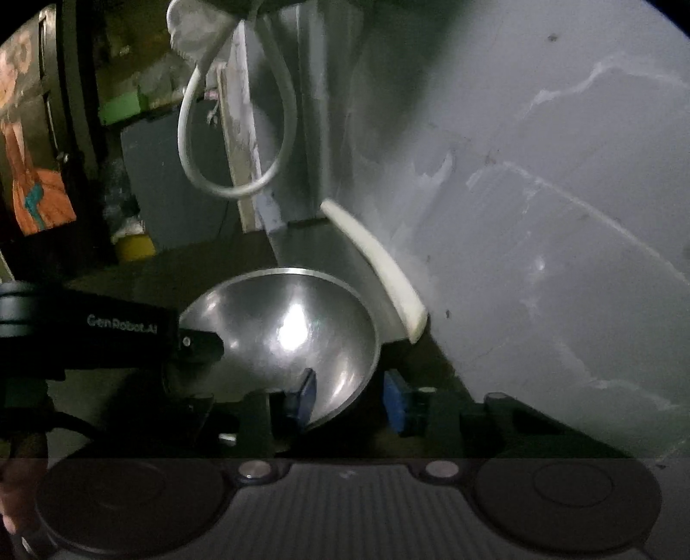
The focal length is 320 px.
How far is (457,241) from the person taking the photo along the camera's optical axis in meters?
0.190

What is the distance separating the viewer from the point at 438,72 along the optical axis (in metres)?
0.153

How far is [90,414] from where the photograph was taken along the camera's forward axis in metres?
0.178

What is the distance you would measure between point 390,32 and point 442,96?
0.086 metres

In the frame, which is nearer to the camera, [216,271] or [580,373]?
[580,373]

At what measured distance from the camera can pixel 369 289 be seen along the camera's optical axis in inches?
10.98

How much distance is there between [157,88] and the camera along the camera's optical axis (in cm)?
121.6

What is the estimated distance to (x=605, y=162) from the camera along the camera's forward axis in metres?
0.080

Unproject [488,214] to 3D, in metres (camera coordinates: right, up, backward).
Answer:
(0.074, 0.044, -0.156)

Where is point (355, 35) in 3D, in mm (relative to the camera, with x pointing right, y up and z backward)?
(6, 250, -231)

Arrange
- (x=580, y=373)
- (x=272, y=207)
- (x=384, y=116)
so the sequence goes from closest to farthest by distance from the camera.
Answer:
1. (x=580, y=373)
2. (x=384, y=116)
3. (x=272, y=207)

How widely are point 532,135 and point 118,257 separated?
1725 millimetres

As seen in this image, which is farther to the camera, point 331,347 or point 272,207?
point 272,207

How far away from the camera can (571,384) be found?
0.388 ft

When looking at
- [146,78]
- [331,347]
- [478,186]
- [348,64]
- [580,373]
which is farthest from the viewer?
[146,78]

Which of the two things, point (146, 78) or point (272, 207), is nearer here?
point (272, 207)

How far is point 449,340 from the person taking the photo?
22.2cm

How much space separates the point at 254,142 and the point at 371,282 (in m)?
0.412

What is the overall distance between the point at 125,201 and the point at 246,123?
112.1cm

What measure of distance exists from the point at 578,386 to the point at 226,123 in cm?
63.4

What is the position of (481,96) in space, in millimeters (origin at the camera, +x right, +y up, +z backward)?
(67, 101, -130)

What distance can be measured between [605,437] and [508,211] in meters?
0.117

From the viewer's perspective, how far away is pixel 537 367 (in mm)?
140
